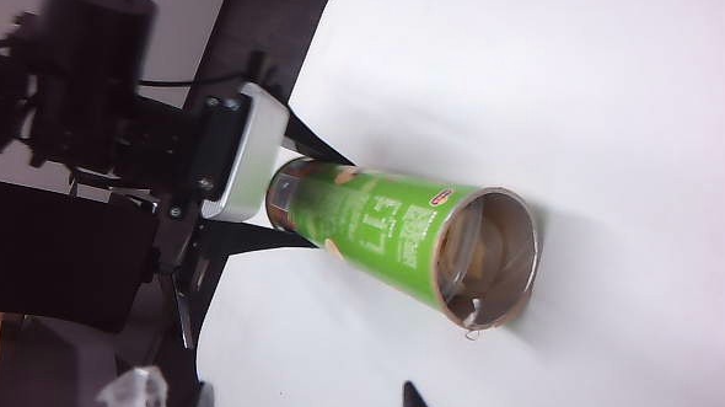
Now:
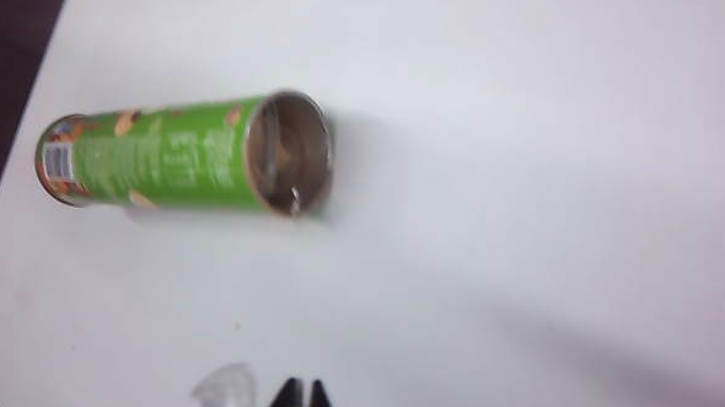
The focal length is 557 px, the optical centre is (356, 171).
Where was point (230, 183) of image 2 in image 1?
[413, 263]
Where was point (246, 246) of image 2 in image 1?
[434, 325]
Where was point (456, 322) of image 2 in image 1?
out of view
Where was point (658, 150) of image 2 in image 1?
out of view
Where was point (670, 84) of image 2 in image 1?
out of view
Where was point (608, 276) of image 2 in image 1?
out of view
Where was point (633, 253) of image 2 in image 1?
out of view
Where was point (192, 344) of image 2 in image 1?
out of view
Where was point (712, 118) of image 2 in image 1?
out of view
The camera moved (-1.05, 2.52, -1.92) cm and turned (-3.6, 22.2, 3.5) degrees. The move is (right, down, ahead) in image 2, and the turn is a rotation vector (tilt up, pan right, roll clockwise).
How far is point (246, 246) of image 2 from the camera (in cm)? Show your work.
In image 1: (434, 325)
Lens distortion: small
With the camera's turn undone = (434, 325) rotated by (3.6, -22.2, -3.5) degrees = (224, 292)
Disparity in y = 292 − 246 = 46 px
Pixels from centre = 292 − 171 = 121 px
Depth = (focal length × move down − pixels from centre × move ahead) ÷ disparity = (557 × 2.52 − 121 × (-1.92)) ÷ 46 = (1403.64 − (-232.32)) ÷ 46 = 1635.96 ÷ 46 = 35.6 cm
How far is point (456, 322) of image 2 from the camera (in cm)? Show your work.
In image 1: out of view, so can't triangulate
Estimated depth ≈ 27.5 cm
